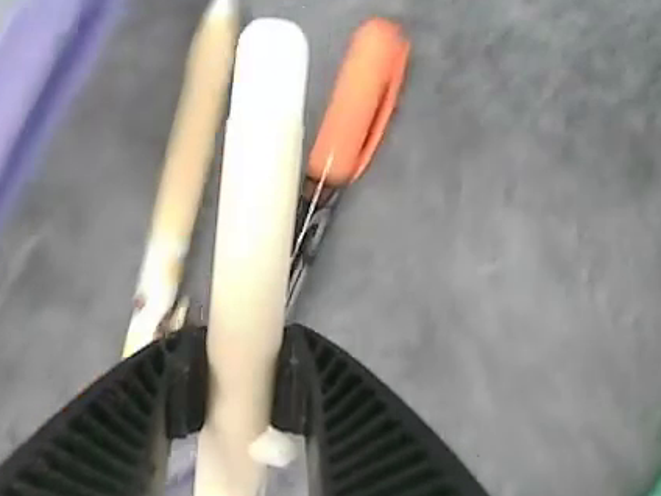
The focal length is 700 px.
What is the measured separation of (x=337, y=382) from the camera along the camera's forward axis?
11.8 centimetres

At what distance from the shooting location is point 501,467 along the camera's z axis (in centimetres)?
23.2

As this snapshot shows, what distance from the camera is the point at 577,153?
196mm

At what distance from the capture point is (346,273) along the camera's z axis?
8.05 inches

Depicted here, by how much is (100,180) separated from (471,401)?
130 mm

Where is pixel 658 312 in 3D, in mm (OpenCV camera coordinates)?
(97, 19, 216)

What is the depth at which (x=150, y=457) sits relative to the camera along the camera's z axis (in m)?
0.096

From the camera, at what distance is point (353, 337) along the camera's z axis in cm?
21.2

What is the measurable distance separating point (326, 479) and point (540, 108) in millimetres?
131

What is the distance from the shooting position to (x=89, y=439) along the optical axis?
98 millimetres

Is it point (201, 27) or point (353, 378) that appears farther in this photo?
point (201, 27)

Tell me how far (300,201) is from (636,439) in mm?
135

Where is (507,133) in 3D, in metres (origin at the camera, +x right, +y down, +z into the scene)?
(0.048, -0.031, 0.193)

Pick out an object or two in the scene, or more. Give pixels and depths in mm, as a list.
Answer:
- beige pencil (186, 153): 182 mm
- orange marker (359, 99): 177 mm
- cream stick pen (253, 169): 122 mm

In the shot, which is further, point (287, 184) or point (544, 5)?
point (544, 5)

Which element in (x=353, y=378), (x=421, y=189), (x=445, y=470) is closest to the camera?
(x=445, y=470)

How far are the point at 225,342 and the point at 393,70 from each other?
0.087 m

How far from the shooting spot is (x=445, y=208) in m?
0.199
